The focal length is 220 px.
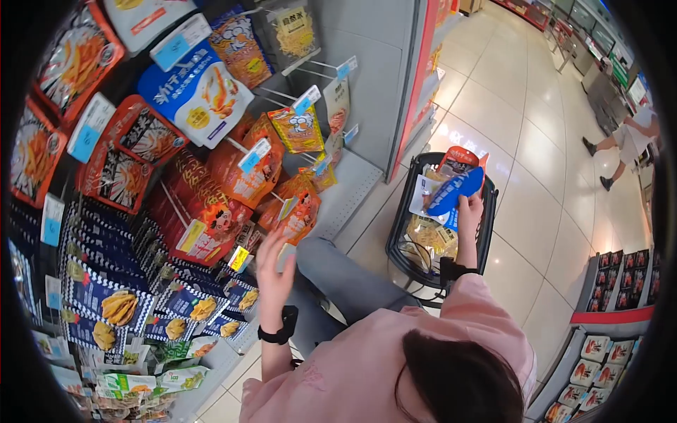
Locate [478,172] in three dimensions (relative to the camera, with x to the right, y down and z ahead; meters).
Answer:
(0.319, -0.076, 0.416)

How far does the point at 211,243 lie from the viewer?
0.557 m

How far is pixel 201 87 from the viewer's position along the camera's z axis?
0.337 metres

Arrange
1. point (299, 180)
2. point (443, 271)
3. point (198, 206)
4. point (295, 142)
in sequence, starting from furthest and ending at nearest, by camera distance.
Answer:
point (299, 180), point (295, 142), point (198, 206), point (443, 271)

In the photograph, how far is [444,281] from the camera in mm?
439

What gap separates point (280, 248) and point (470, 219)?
0.390 metres

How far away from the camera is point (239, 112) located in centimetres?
44.3

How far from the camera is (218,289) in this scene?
0.588m

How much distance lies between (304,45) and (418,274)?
30.15 inches

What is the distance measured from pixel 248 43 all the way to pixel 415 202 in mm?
704

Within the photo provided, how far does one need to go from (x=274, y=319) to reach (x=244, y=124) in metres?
0.562

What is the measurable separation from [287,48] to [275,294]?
1.849 ft

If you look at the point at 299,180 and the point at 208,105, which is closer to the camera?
the point at 208,105

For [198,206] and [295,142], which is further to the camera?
[295,142]

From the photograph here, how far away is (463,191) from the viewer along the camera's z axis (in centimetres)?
43.7

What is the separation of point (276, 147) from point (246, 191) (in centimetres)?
18.0

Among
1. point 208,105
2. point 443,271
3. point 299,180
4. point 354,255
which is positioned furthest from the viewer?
point 354,255

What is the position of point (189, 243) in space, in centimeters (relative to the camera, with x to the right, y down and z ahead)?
(-32.3, 8.2, 38.4)

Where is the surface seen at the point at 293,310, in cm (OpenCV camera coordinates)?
(-9.1, 21.2, 39.6)

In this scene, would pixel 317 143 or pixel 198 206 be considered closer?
pixel 198 206

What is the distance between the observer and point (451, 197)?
1.480 feet

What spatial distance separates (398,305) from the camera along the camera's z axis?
1.666 ft

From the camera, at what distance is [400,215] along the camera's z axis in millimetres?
706
